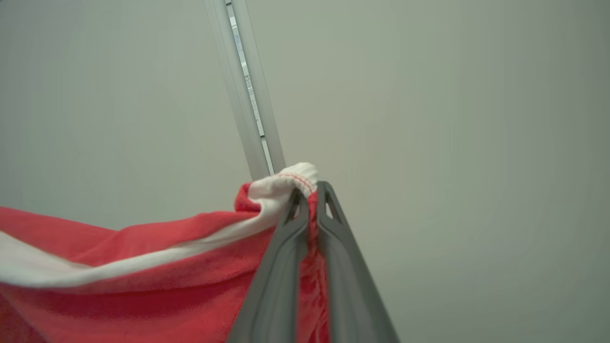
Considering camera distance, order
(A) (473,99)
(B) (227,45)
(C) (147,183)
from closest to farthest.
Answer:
1. (A) (473,99)
2. (B) (227,45)
3. (C) (147,183)

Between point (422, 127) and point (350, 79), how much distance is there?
0.527 ft

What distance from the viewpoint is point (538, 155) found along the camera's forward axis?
1.303 feet

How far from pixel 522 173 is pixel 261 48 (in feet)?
1.756

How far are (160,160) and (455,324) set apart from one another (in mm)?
726

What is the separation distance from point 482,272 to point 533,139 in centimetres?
26.3

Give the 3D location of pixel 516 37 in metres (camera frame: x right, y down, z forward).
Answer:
(0.354, -0.225, 0.375)

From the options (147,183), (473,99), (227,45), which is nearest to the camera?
(473,99)

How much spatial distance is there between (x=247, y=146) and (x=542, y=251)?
60.0 cm

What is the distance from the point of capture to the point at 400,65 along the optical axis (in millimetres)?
417

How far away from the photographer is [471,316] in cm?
46.7

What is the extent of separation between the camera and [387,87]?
16.83 inches

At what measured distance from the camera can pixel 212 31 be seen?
1.515 ft

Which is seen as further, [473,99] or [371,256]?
[371,256]

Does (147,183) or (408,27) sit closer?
(408,27)

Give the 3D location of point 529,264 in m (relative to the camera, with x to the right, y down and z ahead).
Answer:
(0.425, 0.175, 0.429)

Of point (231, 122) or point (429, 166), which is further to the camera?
point (231, 122)

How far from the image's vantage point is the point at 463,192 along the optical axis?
43.2 centimetres

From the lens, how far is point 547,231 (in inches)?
16.27

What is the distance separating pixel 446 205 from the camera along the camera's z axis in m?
0.441

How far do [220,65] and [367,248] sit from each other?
0.479 metres

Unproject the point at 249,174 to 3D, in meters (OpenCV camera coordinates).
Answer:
(-0.117, 0.007, 0.494)

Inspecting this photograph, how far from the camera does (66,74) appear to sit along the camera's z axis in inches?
21.11
